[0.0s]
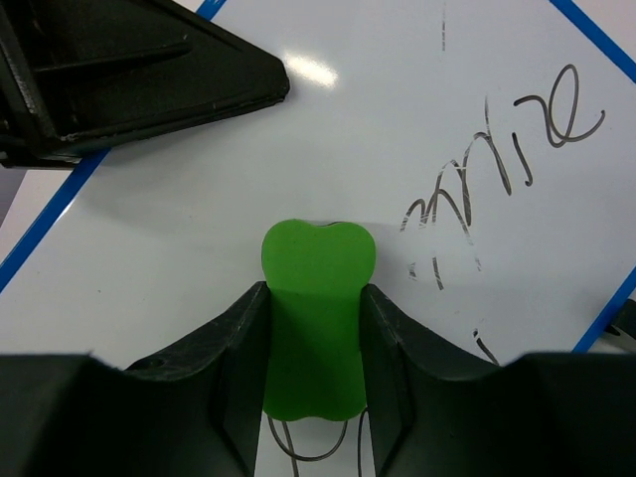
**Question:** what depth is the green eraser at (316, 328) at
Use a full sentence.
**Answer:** From where the picture was taken, the green eraser at (316, 328) is about 135 millimeters away.

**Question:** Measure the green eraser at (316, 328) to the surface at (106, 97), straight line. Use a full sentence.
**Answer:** The distance separating the green eraser at (316, 328) and the surface at (106, 97) is roughly 104 millimeters.

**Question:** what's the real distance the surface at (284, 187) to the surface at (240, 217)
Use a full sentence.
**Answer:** In the real scene, the surface at (284, 187) and the surface at (240, 217) are separated by 21 millimeters, point to point.

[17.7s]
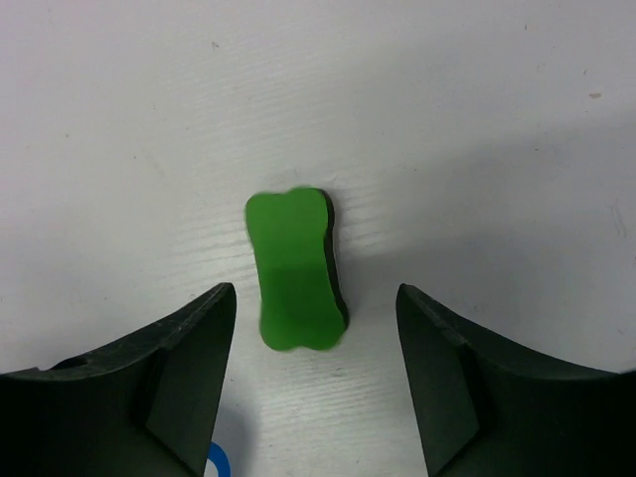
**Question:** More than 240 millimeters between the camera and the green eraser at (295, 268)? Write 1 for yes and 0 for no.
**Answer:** 0

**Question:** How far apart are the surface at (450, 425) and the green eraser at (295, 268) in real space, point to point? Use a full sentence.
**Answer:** The real-world distance between the surface at (450, 425) and the green eraser at (295, 268) is approximately 101 millimeters.

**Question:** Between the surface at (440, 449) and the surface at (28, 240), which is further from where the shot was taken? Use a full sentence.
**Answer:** Of the surface at (28, 240) and the surface at (440, 449), the one farther from the camera is the surface at (28, 240).

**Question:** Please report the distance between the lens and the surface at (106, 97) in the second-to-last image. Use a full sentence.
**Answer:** The surface at (106, 97) in the second-to-last image lies at roughly 128 millimeters from the camera.

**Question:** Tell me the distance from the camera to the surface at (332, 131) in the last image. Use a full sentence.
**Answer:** The z-distance from the camera to the surface at (332, 131) in the last image is 190 millimeters.

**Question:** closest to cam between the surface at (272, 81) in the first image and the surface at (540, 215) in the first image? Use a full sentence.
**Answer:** Between the surface at (272, 81) in the first image and the surface at (540, 215) in the first image, the one that comes first in depth is the surface at (272, 81) in the first image.

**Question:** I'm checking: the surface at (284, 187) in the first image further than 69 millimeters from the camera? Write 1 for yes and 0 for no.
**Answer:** 1

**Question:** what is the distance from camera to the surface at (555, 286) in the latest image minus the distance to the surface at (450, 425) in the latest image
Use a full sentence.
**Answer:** The depth gap between the surface at (450, 425) in the latest image and the farther surface at (555, 286) in the latest image is 85 millimeters.

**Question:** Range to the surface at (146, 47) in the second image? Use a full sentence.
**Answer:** The distance between the lens and the surface at (146, 47) in the second image is 207 millimeters.

